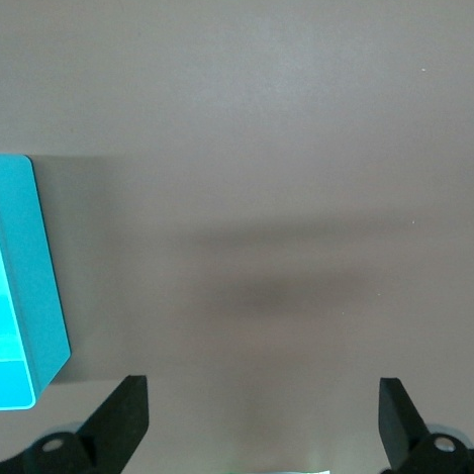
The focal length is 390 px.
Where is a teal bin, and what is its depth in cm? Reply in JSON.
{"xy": [11, 352], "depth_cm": 57.5}
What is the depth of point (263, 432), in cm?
62.8
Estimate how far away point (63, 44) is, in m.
0.479
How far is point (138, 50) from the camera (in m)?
0.481
